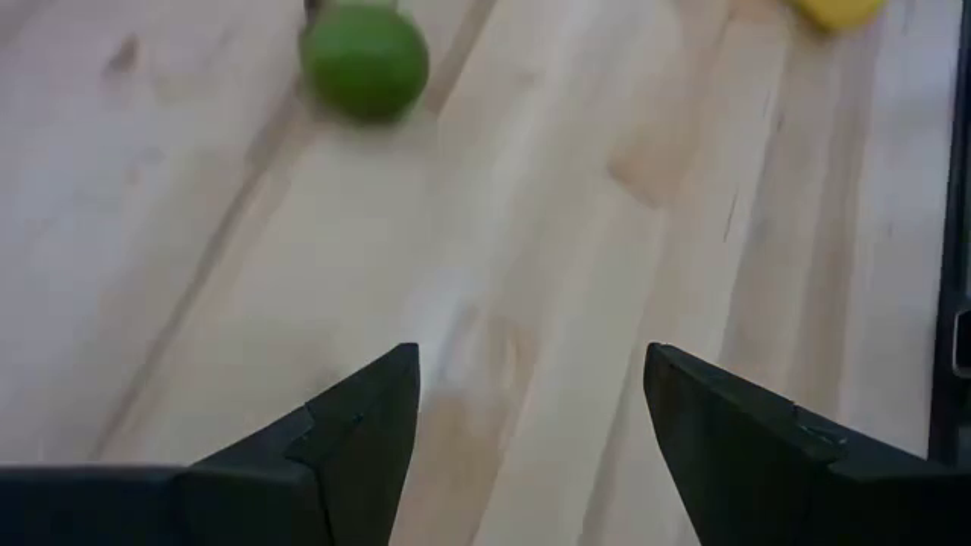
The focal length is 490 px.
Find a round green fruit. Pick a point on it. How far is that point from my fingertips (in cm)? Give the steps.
Where the fingertips would meet: pixel (535, 363), depth ≈ 11.0 cm
Round green fruit: pixel (361, 43), depth ≈ 19.2 cm
Forward = object depth − fingertip depth = 19.2 − 11.0 = 8.2 cm
Right of the fingertips ≈ -6.0 cm
Down from the fingertips ≈ -11.1 cm
Distance = √(forward² + right² + down²) = √(8.2² + (-6.0)² + (-11.1)²) = 15.0 cm
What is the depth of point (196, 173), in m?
0.201
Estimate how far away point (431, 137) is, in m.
0.233
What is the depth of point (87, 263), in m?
0.184
